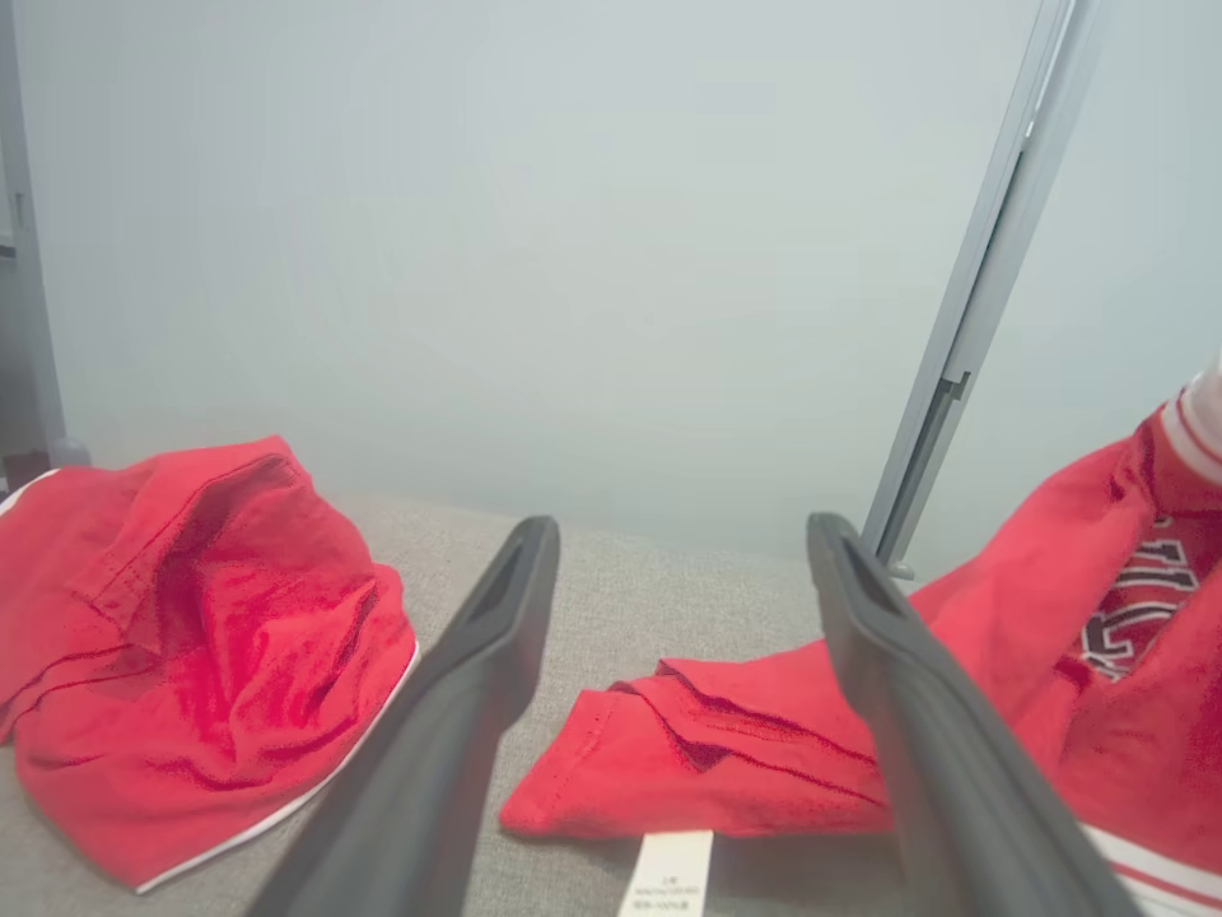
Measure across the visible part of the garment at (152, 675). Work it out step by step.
True size ~ 15.6 cm
Edges: (67, 836), (279, 439)
Size in pixels = sqrt((279 - 67)**2 + (836 - 439)**2) = 450 px
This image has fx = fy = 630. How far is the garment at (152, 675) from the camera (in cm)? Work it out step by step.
Distance from the camera = focal length * true size / size in pixels = 630 * 15.6 / 450 = 21.8 cm
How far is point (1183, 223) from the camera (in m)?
0.67
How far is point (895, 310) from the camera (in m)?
0.69
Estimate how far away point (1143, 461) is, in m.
0.27
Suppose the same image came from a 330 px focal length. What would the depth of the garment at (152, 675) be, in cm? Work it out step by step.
Distance from the camera = focal length * true size / size in pixels = 330 * 15.6 / 450 = 11.4 cm
